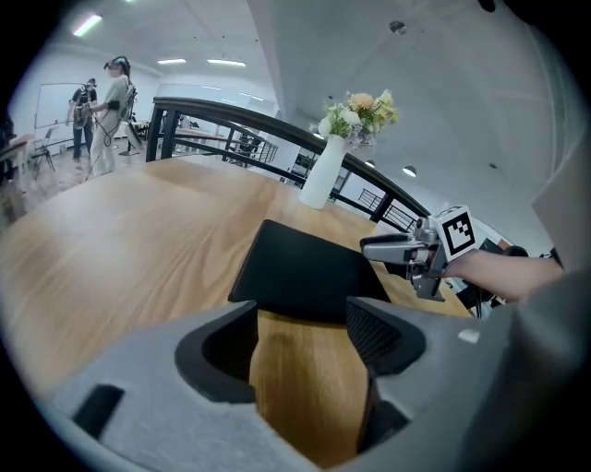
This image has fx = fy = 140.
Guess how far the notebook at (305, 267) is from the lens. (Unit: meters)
0.181 meters.
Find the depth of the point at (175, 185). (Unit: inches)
9.1 inches.
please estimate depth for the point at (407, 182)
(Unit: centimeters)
455.5 centimeters.
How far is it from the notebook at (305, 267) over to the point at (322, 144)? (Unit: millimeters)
662 millimeters.
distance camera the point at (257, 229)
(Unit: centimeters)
23.1 centimeters.
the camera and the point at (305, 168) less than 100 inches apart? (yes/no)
No.
